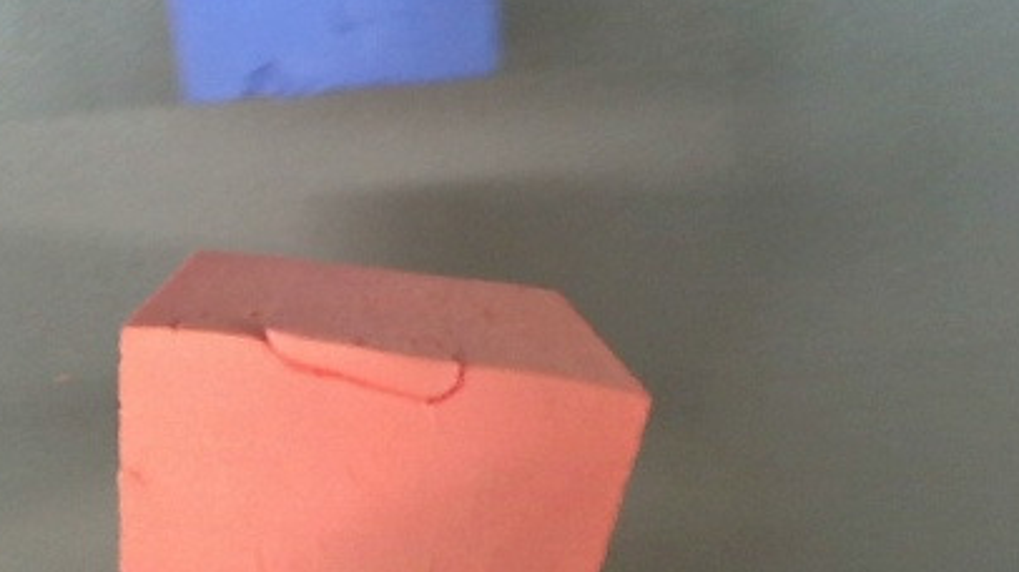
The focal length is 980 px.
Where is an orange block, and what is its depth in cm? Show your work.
Pixel: (380, 460)
Endpoints: (122, 518), (603, 556)
Size in the image = sqrt((603 - 122)**2 + (556 - 518)**2) = 482 px
Real size ~ 5.9 cm
Depth = focal length * real size / size in the image = 980 * 5.9 / 482 = 12.0 cm
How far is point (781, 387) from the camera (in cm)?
28.1
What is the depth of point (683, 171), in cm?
26.0
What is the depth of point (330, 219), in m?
0.255
